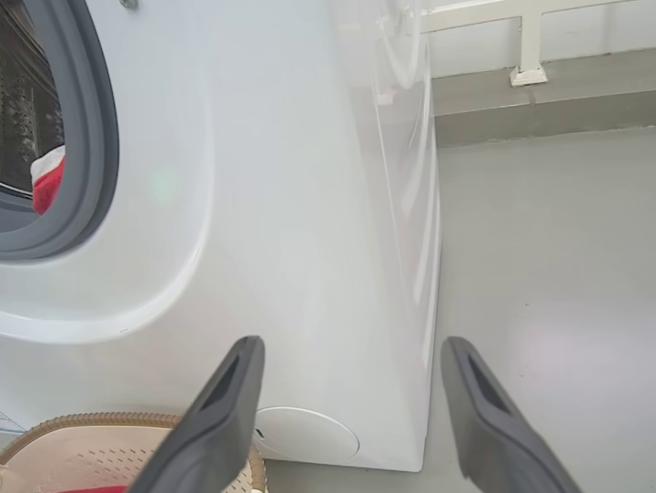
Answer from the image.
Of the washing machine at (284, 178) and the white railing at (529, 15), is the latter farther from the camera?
yes
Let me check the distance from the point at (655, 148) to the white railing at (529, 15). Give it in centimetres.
31.9
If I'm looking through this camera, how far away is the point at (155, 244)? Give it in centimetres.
29.8
